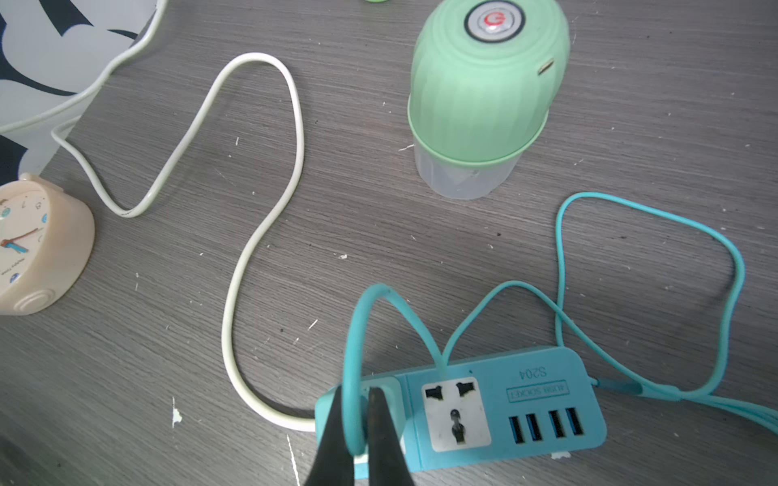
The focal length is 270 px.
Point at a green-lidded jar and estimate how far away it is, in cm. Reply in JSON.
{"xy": [492, 49], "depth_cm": 13.1}
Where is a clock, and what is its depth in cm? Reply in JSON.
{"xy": [60, 240], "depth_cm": 25.1}
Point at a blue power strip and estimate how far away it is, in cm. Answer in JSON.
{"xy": [522, 400], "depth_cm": 15.6}
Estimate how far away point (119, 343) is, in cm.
24.4
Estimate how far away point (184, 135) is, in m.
0.284
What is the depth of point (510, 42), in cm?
13.0
